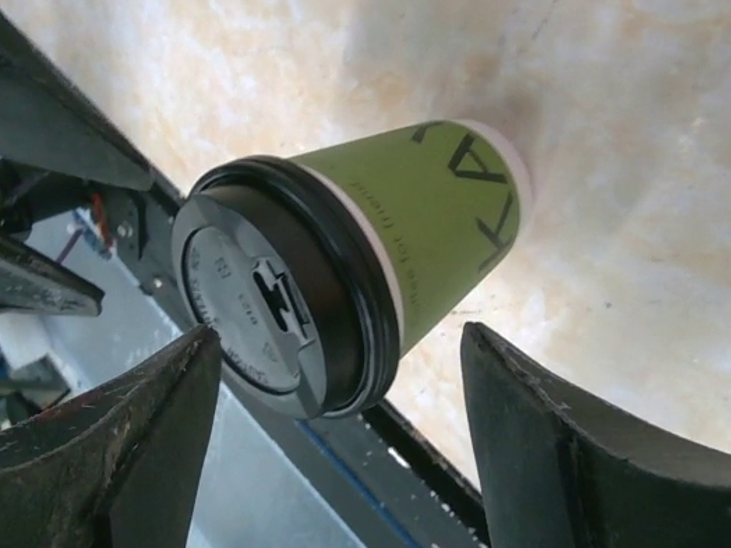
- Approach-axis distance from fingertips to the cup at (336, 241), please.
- 2.6cm
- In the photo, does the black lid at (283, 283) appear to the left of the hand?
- yes
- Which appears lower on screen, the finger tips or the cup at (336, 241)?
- the finger tips
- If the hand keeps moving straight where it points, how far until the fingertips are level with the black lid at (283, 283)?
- 1.7cm
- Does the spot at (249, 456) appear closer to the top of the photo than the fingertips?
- no
